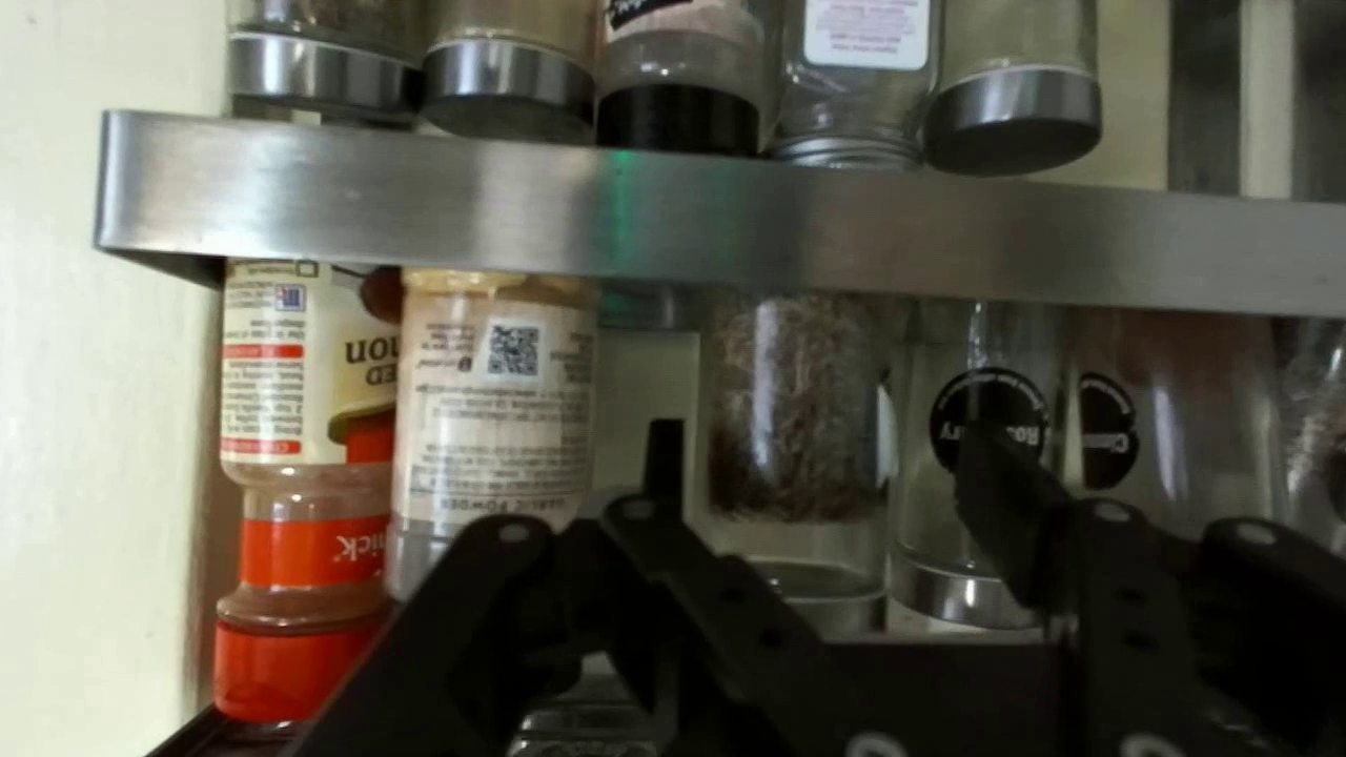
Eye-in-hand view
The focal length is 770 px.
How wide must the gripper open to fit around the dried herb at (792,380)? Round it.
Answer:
3 cm.
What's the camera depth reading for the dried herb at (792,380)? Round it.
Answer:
15 cm.
